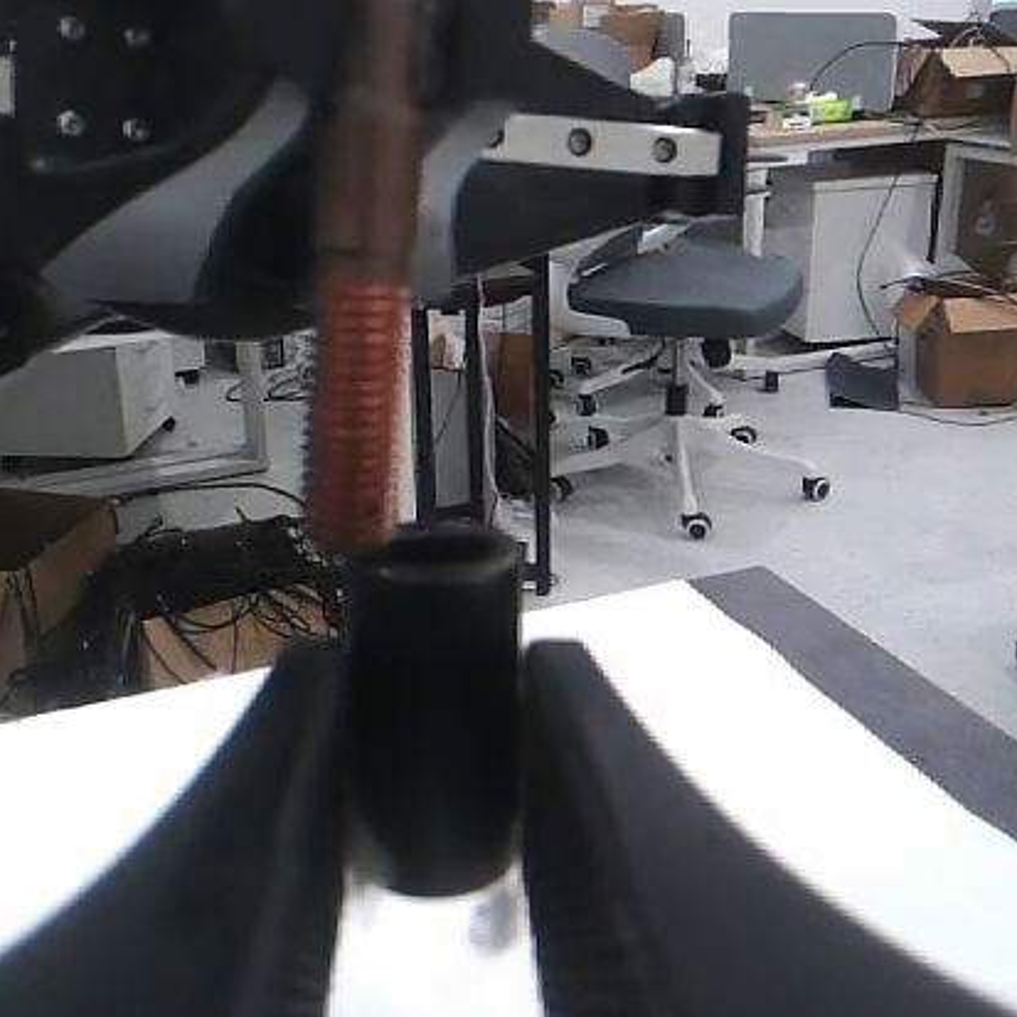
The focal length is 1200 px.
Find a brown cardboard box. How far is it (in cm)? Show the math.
Pixel: (968, 336)
Endpoints: (964, 407), (967, 297)
Apparent size = sqrt((967 - 964)^2 + (407 - 297)^2) = 110 px
True size ≈ 29.6 cm
Depth = focal length * true size / apparent size = 1200 * 29.6 / 110 = 322.9 cm
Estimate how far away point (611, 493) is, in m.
2.839
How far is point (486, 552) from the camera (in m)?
0.109
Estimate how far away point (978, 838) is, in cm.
63.1
